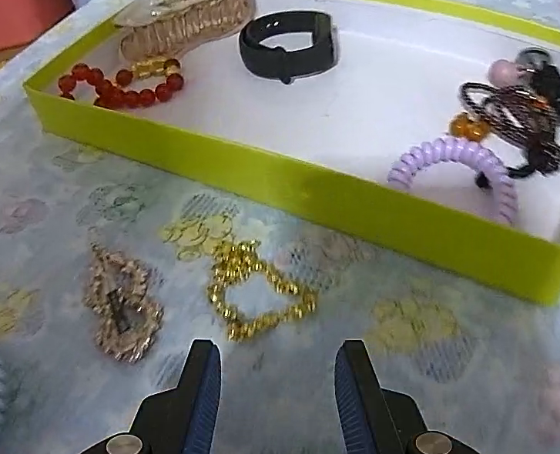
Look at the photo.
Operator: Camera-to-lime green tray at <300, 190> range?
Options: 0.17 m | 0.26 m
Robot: 0.17 m
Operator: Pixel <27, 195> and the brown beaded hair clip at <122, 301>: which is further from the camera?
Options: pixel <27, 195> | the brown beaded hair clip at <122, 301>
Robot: pixel <27, 195>
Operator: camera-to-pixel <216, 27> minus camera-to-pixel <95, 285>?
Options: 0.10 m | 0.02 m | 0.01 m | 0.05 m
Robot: 0.10 m
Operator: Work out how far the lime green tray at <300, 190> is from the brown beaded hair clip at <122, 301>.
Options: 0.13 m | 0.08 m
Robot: 0.08 m
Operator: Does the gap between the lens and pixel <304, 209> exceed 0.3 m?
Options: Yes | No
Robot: No
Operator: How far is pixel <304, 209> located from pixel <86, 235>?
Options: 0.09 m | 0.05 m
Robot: 0.09 m
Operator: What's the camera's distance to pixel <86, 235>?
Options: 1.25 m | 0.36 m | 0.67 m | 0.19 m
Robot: 0.19 m
